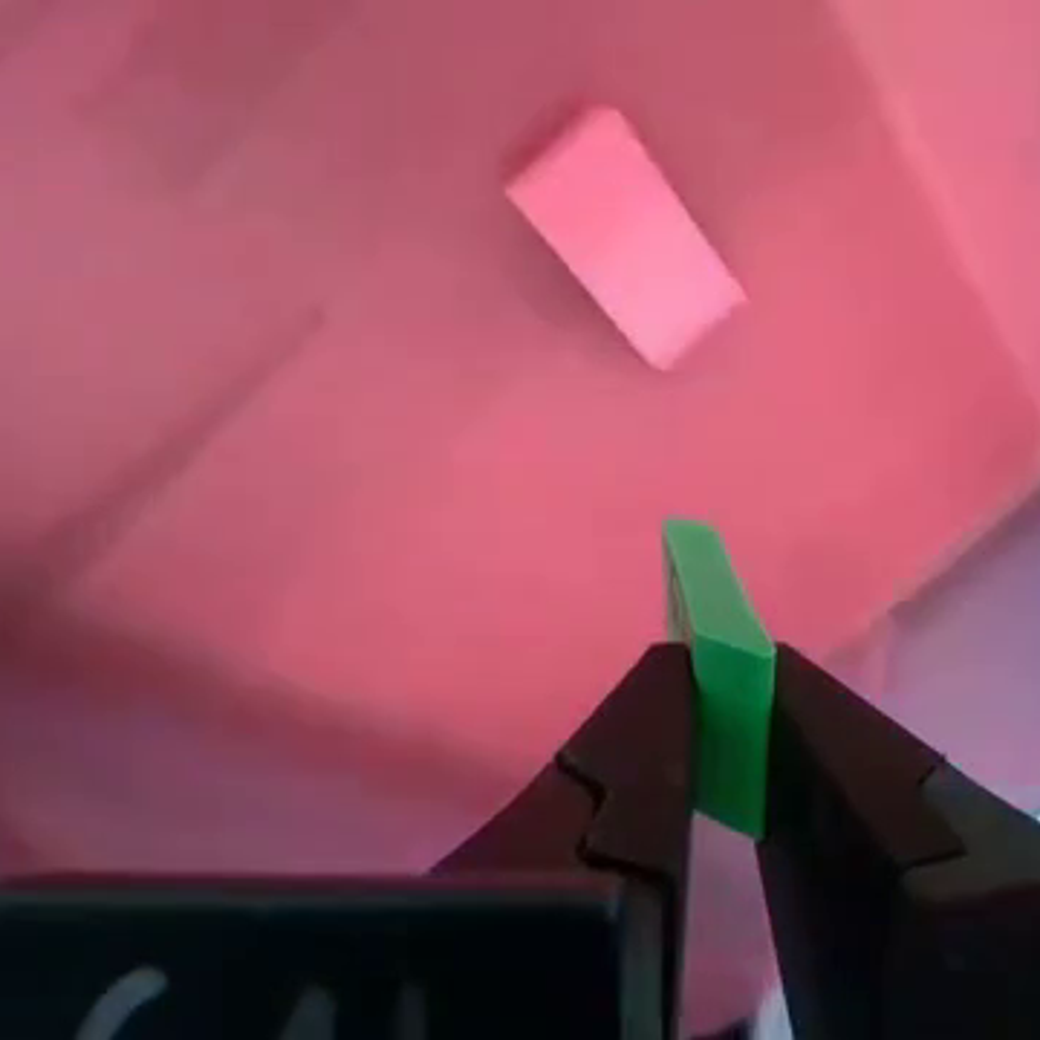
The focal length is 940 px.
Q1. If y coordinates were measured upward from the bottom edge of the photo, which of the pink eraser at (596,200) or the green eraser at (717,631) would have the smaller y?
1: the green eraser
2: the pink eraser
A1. 1

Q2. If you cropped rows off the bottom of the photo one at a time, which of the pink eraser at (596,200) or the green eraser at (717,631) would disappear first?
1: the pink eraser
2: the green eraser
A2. 2

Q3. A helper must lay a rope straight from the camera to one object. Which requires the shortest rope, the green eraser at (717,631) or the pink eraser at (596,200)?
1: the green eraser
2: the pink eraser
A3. 1

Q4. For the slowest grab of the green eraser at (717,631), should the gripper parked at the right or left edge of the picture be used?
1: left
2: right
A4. 1

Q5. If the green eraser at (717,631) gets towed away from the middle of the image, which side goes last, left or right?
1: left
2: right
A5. 1

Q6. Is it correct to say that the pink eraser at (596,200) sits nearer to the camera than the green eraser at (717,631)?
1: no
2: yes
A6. 1

